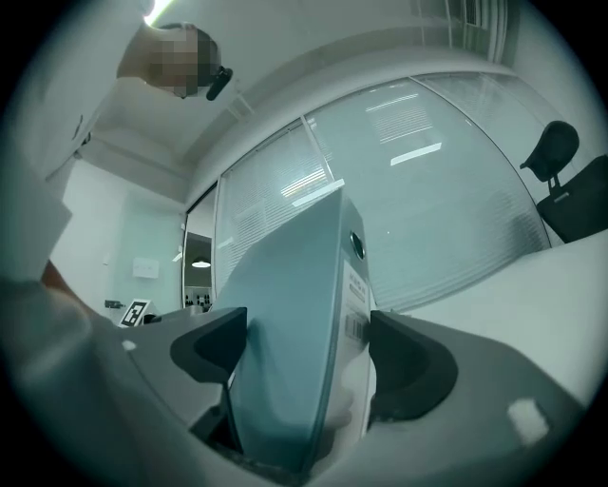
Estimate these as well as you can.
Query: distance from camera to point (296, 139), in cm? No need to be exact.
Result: 100 cm.
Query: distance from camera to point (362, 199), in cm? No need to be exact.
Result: 66 cm.
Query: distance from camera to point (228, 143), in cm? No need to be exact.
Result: 151 cm.
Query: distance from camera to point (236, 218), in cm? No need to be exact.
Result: 108 cm.
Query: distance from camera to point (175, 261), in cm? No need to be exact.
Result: 138 cm.
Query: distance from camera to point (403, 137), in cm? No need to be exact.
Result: 61 cm.
